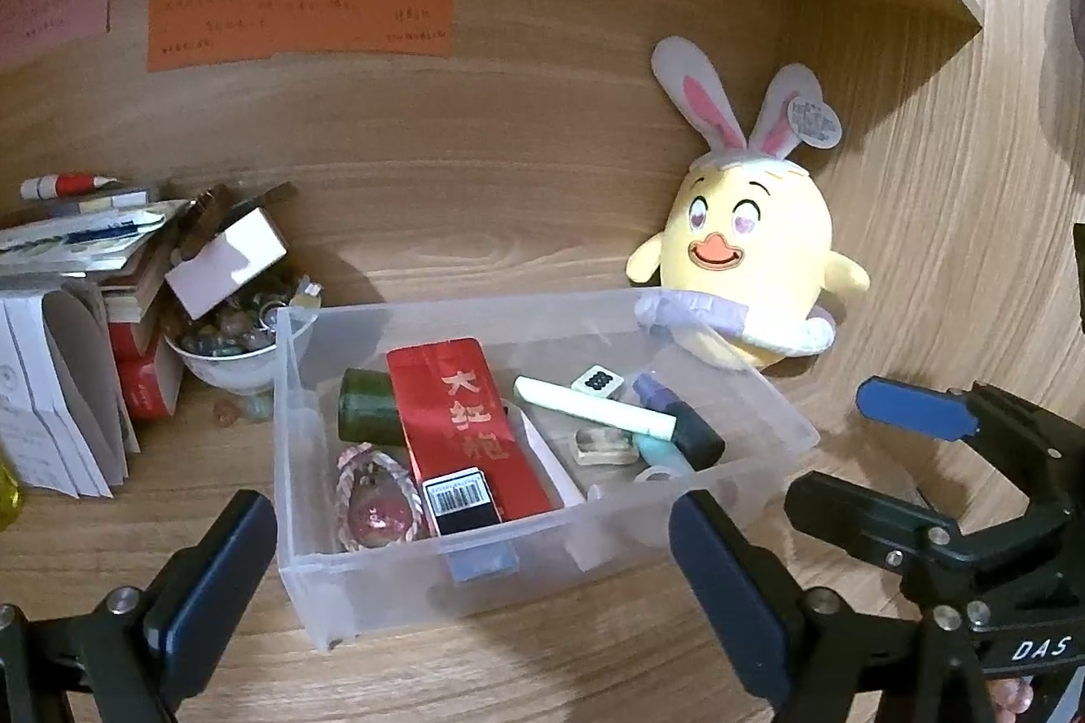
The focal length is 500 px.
To put the dark green bottle near (365,405) where the white marker near (597,409) is, should it go right or left in the photo? Right.
width of the dark green bottle near (365,405) less than 1 cm? Yes or no? No.
Hey, how would you shift the red packet near (467,433) so it ends up where the dark green bottle near (365,405) is? Use the camera's left/right, up/down and forward/back. No need to be exact. 5 cm left, 1 cm up and 1 cm forward.
